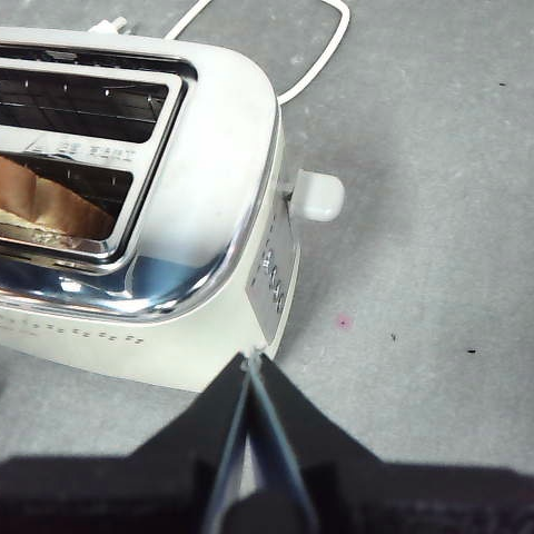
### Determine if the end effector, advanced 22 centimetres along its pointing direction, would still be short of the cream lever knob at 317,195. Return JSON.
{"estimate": false}

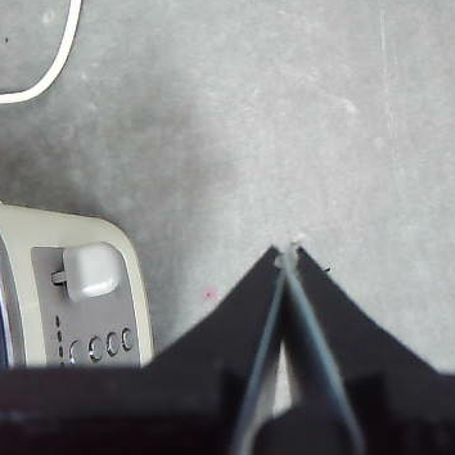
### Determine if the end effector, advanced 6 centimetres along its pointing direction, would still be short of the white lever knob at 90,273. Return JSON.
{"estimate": true}

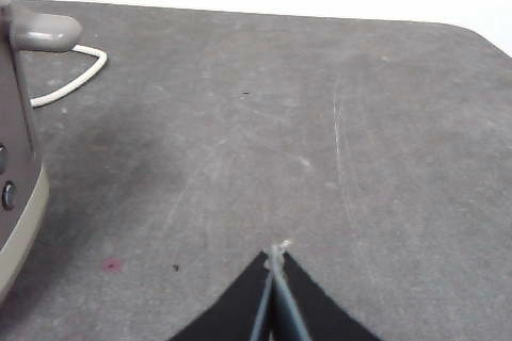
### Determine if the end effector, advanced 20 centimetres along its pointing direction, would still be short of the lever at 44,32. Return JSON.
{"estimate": false}

